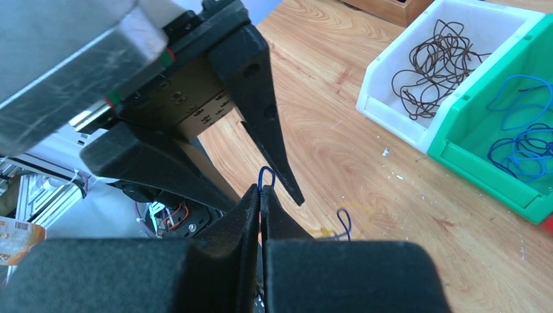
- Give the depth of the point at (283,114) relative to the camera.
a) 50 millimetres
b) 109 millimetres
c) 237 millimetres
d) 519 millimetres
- d)
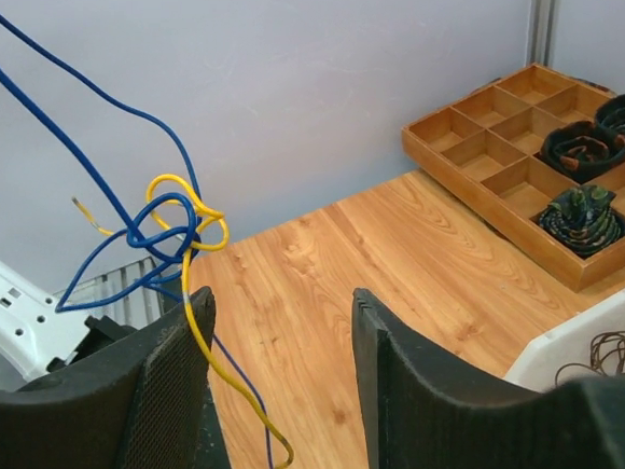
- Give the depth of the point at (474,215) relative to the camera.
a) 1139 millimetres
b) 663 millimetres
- b)
